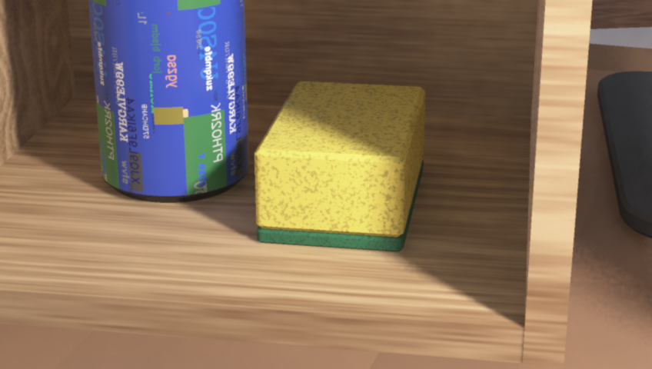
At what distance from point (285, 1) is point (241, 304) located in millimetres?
229

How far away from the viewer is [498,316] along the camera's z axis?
45.4 centimetres

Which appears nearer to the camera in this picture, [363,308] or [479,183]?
[363,308]

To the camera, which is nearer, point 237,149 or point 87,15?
point 237,149

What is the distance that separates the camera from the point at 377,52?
64.8cm

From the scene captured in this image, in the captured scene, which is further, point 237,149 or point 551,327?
point 237,149

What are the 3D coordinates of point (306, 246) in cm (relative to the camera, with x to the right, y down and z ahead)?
(-0.8, 2.5, 50.8)

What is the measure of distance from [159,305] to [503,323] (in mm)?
125

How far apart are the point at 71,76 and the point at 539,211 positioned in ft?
1.08

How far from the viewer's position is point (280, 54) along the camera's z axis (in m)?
0.66

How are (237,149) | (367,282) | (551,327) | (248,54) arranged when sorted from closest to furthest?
(551,327) < (367,282) < (237,149) < (248,54)

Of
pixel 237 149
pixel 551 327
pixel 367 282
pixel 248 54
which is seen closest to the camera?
pixel 551 327

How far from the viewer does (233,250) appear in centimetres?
50.5

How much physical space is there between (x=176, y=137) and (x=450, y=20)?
0.569ft

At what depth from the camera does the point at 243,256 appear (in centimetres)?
50.0

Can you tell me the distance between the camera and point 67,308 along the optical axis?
0.47 metres

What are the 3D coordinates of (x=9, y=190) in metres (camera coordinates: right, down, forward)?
(-0.140, 0.003, 0.563)

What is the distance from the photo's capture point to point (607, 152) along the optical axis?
0.64 meters

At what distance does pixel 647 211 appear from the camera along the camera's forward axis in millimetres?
550

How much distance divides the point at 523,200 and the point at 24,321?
0.711 feet

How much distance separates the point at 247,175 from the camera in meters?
0.58

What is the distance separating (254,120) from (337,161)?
163 millimetres

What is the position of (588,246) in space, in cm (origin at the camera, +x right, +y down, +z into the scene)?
(11.2, 2.6, 54.1)
